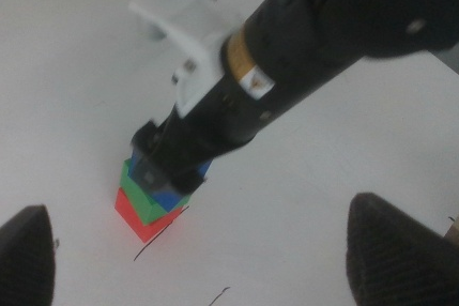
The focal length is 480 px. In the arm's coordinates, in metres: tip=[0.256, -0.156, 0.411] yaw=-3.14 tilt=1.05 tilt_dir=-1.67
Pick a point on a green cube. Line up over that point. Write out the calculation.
Green cube: at (150, 195)
Going straight down, the gripper lands: below the image
Error right in the image ≈ 0.005 m
Error up in the image ≈ 0.156 m
Image right, in the arm's axes = (cos(yaw), sin(yaw)) = (cos(-3.14), sin(-3.14)) = (-1.000, -0.002)
Image up, in the arm's axes = (-sin(yaw), cos(yaw)) = (0.002, -1.000)
Move = error right * image right + error up * image up = 0.005 * (-1.000, -0.002) + 0.156 * (0.002, -1.000) = (-0.005, -0.156) m
Goal = tip + move = (0.256, -0.156) + (-0.005, -0.156) = (0.251, -0.312) m
Distance to move = sqrt((-0.005)^2 + (-0.156)^2) = 0.156 m
Lined up before moving (within 0.02 m)? 0.156 >= 0.02, so no
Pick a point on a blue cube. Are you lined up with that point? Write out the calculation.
Blue cube: at (170, 200)
Going straight down, the gripper lands: below the image
Error right in the image ≈ 0.024 m
Error up in the image ≈ 0.154 m
Image right, in the arm's axes = (cos(yaw), sin(yaw)) = (cos(-3.14), sin(-3.14)) = (-1.000, -0.002)
Image up, in the arm's axes = (-sin(yaw), cos(yaw)) = (0.002, -1.000)
Move = error right * image right + error up * image up = 0.024 * (-1.000, -0.002) + 0.154 * (0.002, -1.000) = (-0.024, -0.154) m
Goal = tip + move = (0.256, -0.156) + (-0.024, -0.154) = (0.232, -0.310) m
Distance to move = sqrt((-0.024)^2 + (-0.154)^2) = 0.156 m
Lined up (within 0.02 m)? 0.156 >= 0.02, so no
